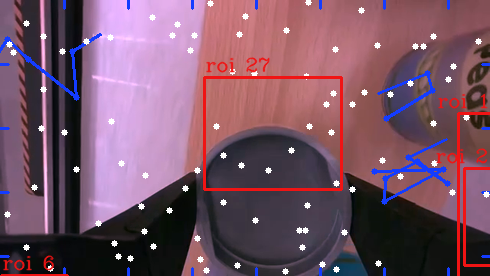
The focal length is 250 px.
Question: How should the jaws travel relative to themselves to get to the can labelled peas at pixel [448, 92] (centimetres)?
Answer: 7.8 right, 3.8 up and 1.2 forward

